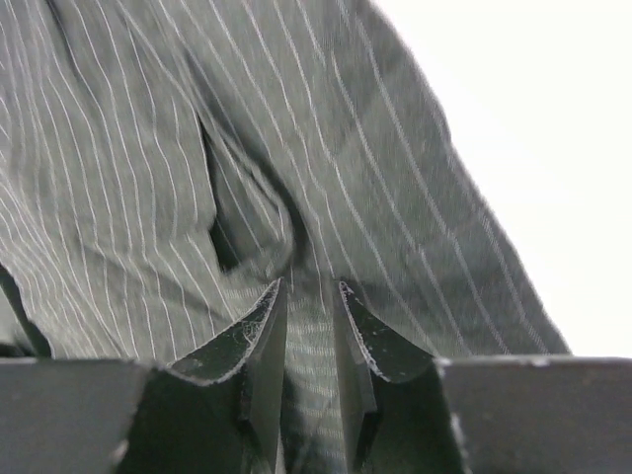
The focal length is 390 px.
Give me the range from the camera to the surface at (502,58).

11.9 cm from the camera.

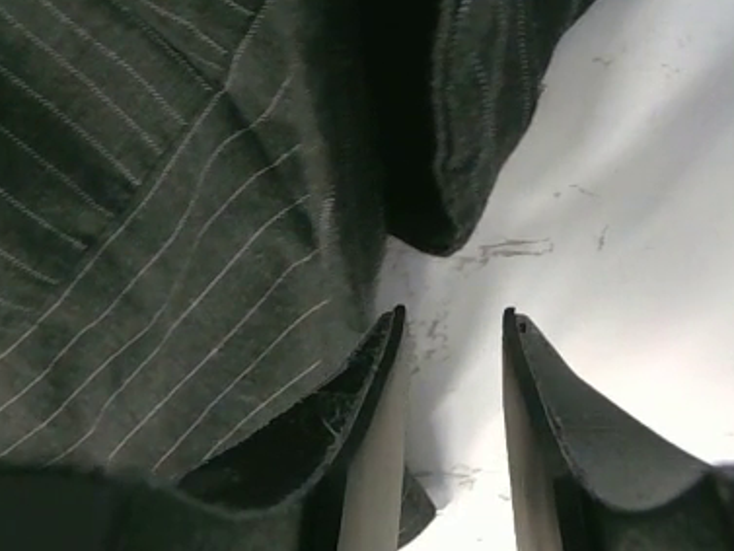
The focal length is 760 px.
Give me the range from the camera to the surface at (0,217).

20.5 cm from the camera.

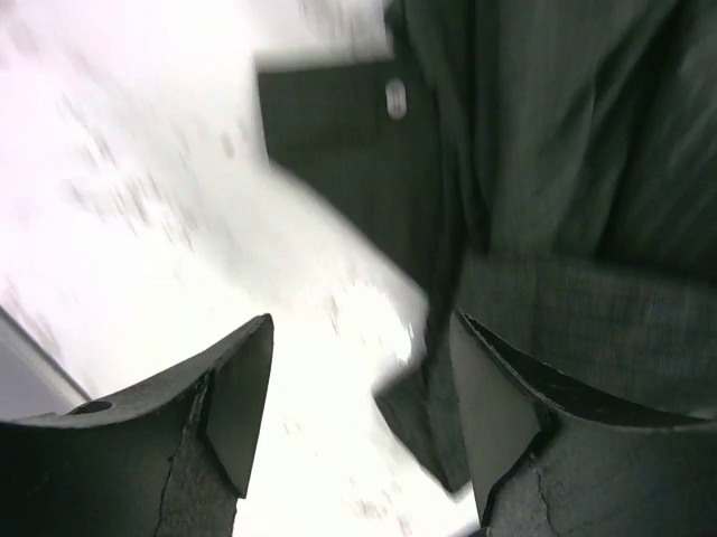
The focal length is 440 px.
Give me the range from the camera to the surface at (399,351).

29.9 cm from the camera.

